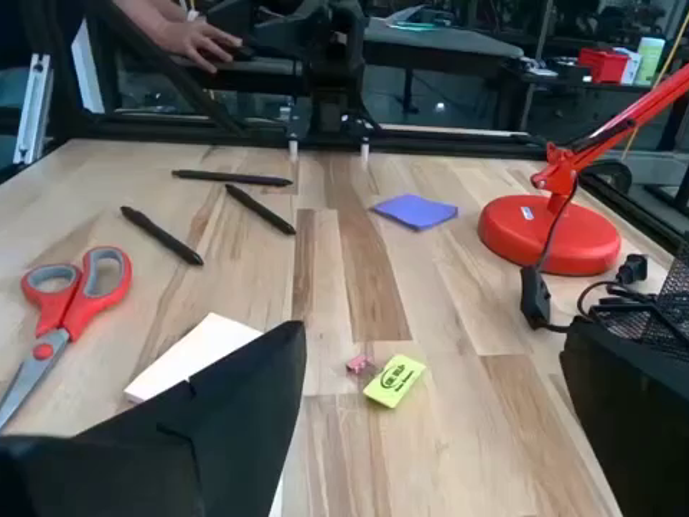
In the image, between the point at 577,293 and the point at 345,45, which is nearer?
the point at 577,293

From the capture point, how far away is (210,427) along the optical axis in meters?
0.064

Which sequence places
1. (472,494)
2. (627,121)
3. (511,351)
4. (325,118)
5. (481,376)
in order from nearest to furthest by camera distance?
(472,494) → (481,376) → (511,351) → (627,121) → (325,118)

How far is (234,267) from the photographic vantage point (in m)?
0.417

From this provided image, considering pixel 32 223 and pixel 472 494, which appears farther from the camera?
pixel 32 223

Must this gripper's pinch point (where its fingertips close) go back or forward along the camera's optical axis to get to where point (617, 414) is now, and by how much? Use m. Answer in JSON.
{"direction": "back", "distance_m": 0.029}

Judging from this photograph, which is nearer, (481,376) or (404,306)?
(481,376)

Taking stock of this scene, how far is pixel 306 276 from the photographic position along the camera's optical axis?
410mm

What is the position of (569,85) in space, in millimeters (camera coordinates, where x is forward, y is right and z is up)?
(2270, 1154, 890)

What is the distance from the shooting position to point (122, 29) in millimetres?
640

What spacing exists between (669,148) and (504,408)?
4.916 m

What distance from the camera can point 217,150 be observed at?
69.2 cm

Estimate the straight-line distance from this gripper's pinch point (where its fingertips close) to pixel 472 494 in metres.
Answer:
0.170

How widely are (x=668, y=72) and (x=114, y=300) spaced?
9.099ft

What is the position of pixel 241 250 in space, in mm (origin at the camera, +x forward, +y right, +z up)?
(443, -93, 7)

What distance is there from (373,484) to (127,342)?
0.192 meters

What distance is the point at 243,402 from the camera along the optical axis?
0.240 ft

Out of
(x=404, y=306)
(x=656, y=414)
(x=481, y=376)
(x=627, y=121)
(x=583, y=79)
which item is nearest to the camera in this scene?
(x=656, y=414)

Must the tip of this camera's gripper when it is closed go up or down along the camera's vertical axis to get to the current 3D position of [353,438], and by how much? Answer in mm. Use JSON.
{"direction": "down", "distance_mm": 83}

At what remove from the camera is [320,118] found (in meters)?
0.710

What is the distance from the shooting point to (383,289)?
0.398 metres

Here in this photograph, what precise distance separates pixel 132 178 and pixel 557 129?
403.7cm

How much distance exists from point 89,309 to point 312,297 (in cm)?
15.6

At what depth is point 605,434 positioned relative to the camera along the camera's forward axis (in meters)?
0.083

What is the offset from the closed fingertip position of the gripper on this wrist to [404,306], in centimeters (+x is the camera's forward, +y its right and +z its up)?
(27.0, 2.7, -2.1)

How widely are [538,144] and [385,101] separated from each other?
3543mm

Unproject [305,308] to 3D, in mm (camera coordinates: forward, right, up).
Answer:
(371, -30, -39)
